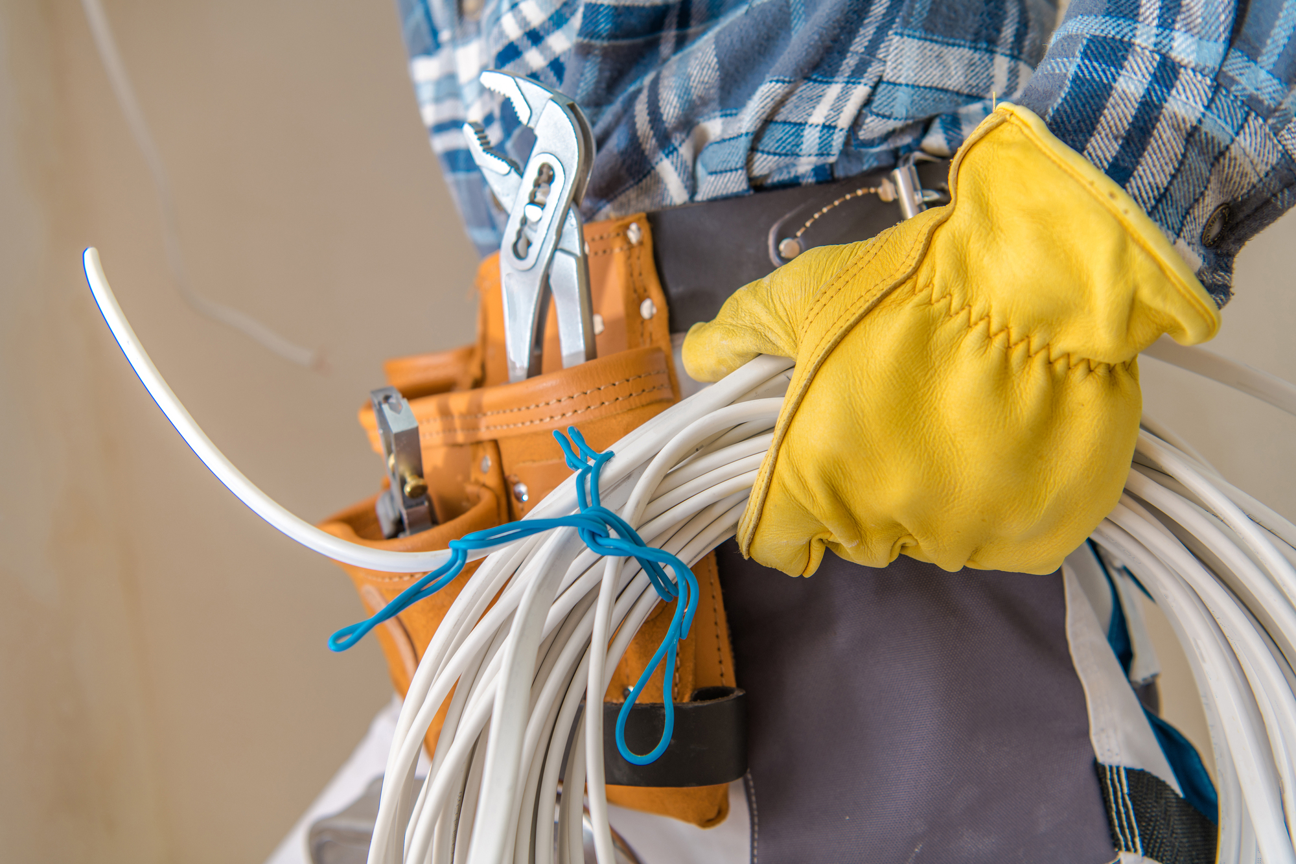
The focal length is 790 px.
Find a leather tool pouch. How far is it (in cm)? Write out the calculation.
Pixel: (523, 468)
Opposite edges: (482, 266), (674, 816)
Size in the image = sqrt((674 - 482)^2 + (816 - 266)^2) = 583 px
Physical size ≈ 22.6 cm
Depth = focal length * physical size / size in the image = 790 * 22.6 / 583 = 30.6 cm
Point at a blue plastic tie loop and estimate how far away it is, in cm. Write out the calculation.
Pixel: (600, 542)
Opposite edges: (450, 548), (696, 605)
Size in the image = sqrt((696 - 450)^2 + (605 - 548)^2) = 253 px
Physical size ≈ 7.7 cm
Depth = focal length * physical size / size in the image = 790 * 7.7 / 253 = 24.0 cm
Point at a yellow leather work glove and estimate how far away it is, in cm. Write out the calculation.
Pixel: (960, 366)
Opposite edges: (742, 549), (1143, 214)
Size in the image = sqrt((1143 - 742)^2 + (549 - 214)^2) = 523 px
Physical size ≈ 14.5 cm
Depth = focal length * physical size / size in the image = 790 * 14.5 / 523 = 21.9 cm
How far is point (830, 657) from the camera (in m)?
0.304
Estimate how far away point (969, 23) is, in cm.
28.6
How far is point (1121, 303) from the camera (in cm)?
19.2
